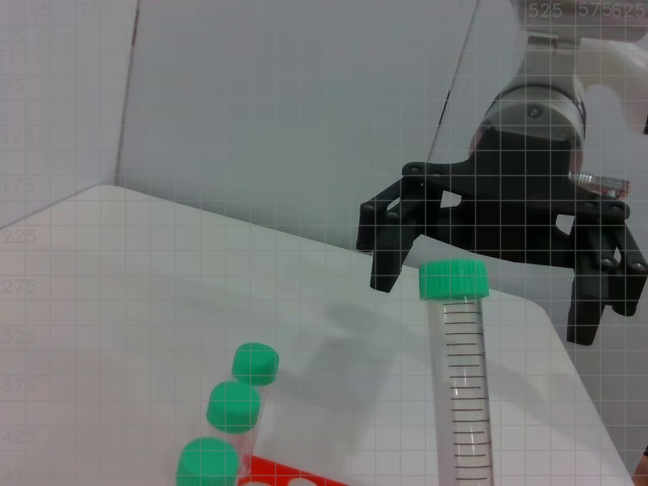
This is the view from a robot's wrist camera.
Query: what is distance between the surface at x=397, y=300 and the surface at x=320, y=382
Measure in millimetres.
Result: 220 mm.
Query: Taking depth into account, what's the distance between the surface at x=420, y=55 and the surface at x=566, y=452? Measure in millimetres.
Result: 461 mm.
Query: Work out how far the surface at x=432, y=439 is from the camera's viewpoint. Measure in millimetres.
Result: 463 mm.
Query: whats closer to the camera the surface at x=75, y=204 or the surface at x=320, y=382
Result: The surface at x=320, y=382.
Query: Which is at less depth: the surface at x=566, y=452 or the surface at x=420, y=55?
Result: The surface at x=566, y=452.
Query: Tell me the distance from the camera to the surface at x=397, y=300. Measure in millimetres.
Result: 692 mm.
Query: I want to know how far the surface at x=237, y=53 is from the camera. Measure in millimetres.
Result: 748 mm.
